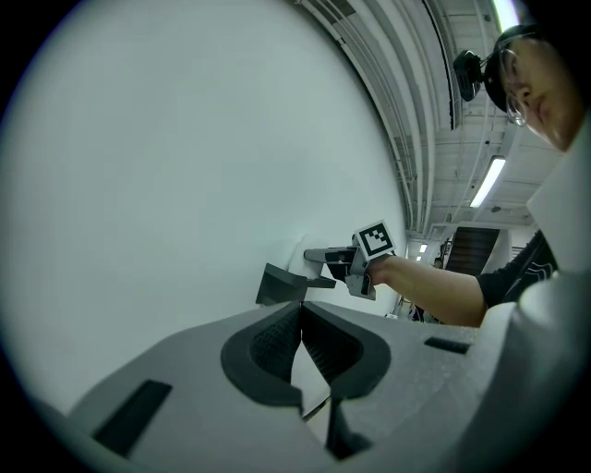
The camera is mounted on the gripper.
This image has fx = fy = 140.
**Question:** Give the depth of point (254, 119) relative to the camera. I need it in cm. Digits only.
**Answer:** 25.0

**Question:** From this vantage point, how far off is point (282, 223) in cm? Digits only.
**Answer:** 32.9

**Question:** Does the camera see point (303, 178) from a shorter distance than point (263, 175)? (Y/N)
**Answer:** N.

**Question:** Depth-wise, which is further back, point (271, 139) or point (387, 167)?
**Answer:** point (387, 167)

